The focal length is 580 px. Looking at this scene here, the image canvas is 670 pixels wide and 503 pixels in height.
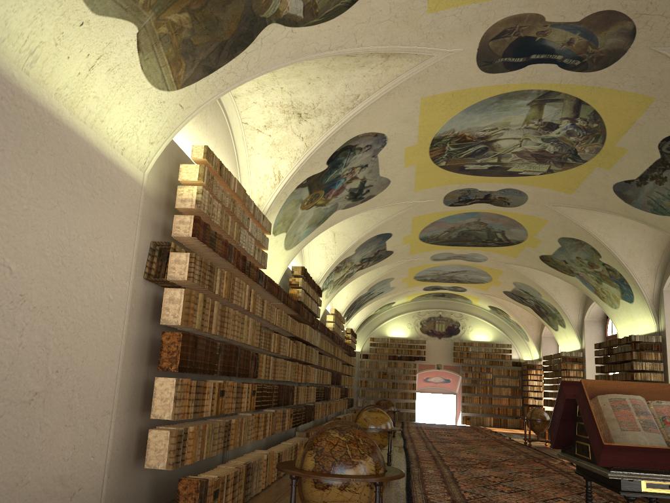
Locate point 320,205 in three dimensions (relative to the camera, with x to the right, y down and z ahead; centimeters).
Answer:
(-34, -138, 1389)

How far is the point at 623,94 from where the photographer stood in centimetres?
1071

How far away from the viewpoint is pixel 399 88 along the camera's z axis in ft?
34.2

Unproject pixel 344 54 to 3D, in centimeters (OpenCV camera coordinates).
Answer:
(14, -317, 884)

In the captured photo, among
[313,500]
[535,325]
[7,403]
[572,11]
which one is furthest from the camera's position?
[535,325]

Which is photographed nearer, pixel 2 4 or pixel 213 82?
pixel 2 4

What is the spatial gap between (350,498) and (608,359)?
56.1 ft

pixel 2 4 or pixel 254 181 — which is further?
pixel 254 181

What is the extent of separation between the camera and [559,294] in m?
25.3

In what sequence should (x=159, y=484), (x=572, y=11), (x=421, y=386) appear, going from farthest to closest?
(x=421, y=386)
(x=572, y=11)
(x=159, y=484)

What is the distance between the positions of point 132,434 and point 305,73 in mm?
6191

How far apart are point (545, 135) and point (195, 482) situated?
10291mm

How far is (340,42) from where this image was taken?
8.48 meters

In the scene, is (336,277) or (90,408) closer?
(90,408)

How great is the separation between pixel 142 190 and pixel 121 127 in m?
0.91

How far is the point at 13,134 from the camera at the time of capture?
4723 millimetres

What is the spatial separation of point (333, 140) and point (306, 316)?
20.5ft

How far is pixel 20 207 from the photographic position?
484cm

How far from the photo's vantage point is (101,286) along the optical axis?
6.19 metres

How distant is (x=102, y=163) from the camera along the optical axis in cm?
612

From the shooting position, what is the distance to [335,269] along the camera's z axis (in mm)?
19858

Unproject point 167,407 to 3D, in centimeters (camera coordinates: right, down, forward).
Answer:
(-201, 173, 696)

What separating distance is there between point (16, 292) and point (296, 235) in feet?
31.4
